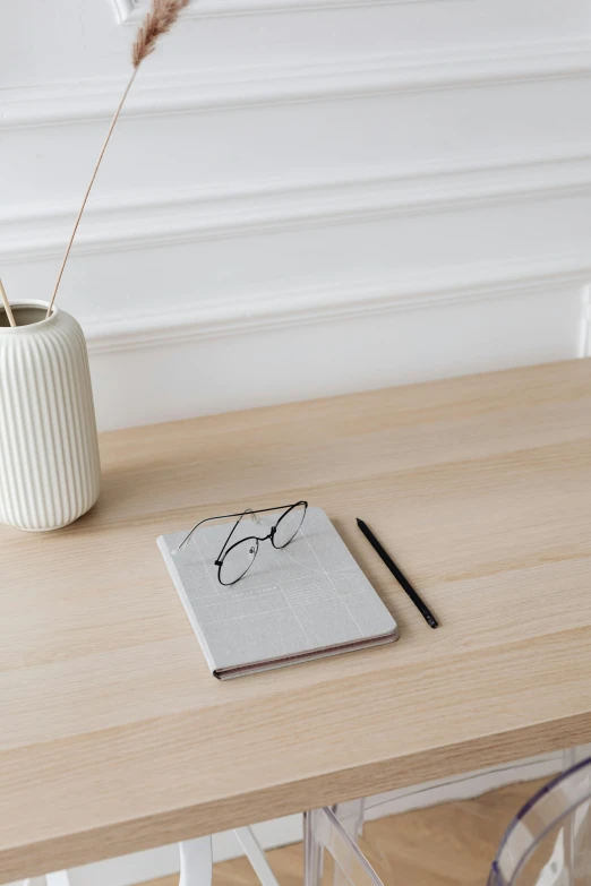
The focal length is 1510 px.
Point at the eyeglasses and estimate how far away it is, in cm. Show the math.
Position in the image: (250, 544)
Endpoints: (214, 561), (307, 508)
Span in the image = √((307 − 214)² + (561 − 508)²) = 107 px
Real span ≈ 9.1 cm
Distance from the camera = focal length × real span ÷ span in the image = 1510 × 9.1 ÷ 107 = 128.4 cm
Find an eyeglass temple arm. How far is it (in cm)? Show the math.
Position in the image: (236, 515)
Endpoints: (179, 544), (306, 501)
Span in the image = √((306 − 179)² + (544 − 501)²) = 134 px
Real span ≈ 11.9 cm
Distance from the camera = focal length × real span ÷ span in the image = 1510 × 11.9 ÷ 134 = 134.1 cm
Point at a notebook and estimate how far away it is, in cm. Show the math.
Position in the image: (275, 598)
Endpoints: (173, 582), (391, 616)
Span in the image = √((391 − 173)² + (616 − 582)²) = 221 px
Real span ≈ 17.6 cm
Distance from the camera = focal length × real span ÷ span in the image = 1510 × 17.6 ÷ 221 = 120.3 cm
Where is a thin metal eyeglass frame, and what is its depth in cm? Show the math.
Position in the image: (248, 538)
Endpoints: (178, 550), (307, 509)
Span in the image = √((307 − 178)² + (550 − 509)²) = 135 px
Real span ≈ 11.4 cm
Distance from the camera = focal length × real span ÷ span in the image = 1510 × 11.4 ÷ 135 = 127.5 cm
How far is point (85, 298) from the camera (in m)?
1.49
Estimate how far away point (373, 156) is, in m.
1.54
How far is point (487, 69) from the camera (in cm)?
152.9
